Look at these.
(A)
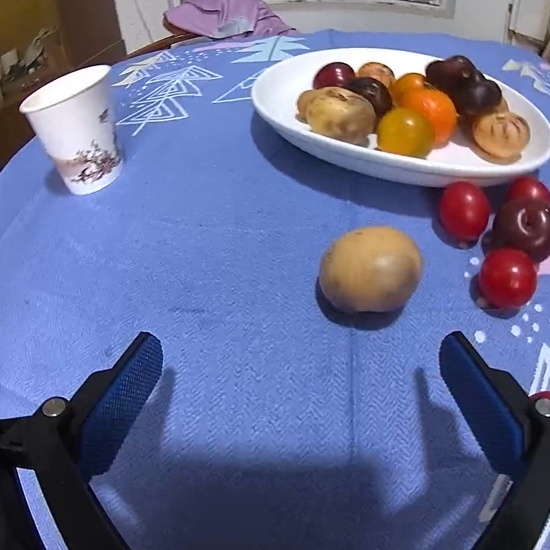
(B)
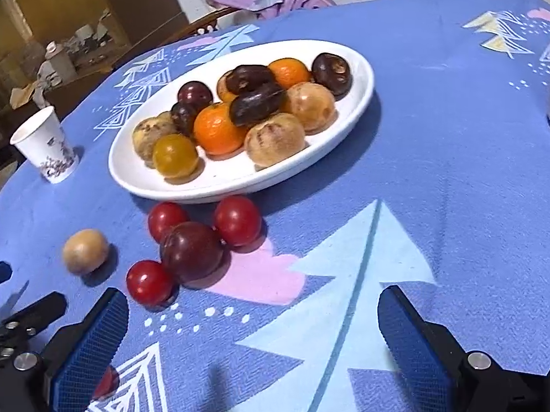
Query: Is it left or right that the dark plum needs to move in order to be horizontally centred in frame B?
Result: right
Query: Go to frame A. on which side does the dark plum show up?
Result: right
